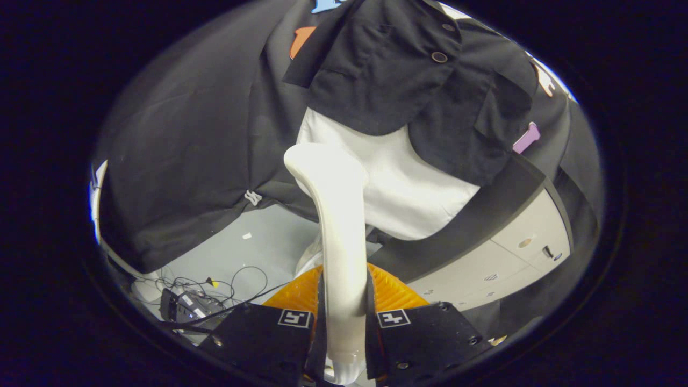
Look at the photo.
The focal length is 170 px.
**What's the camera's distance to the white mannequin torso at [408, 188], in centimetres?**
23.6 centimetres

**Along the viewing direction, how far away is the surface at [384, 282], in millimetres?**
103 millimetres

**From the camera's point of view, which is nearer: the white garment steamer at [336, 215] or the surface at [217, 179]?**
the white garment steamer at [336, 215]

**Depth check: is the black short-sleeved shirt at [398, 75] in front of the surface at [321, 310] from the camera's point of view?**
no

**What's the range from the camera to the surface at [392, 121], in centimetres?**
18.3 centimetres

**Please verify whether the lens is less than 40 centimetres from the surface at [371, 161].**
yes

